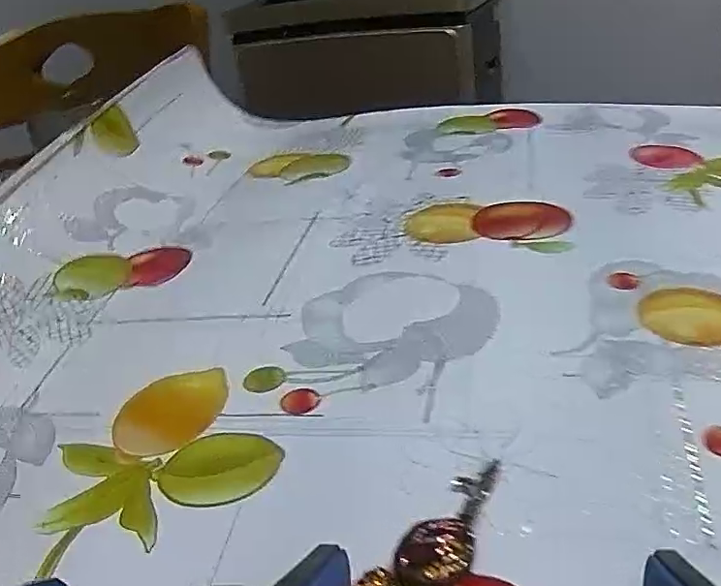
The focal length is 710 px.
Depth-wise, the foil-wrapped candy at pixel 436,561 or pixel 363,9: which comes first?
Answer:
The foil-wrapped candy at pixel 436,561
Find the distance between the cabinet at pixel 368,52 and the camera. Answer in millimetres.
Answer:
Roughly 1088 mm
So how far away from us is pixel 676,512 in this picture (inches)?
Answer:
Roughly 8.5 in
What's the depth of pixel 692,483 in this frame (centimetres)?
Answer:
Roughly 22.6 cm
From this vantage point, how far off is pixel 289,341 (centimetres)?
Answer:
Roughly 34.9 cm
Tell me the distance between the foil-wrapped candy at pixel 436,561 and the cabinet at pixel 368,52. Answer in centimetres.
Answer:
Roughly 99.5 cm
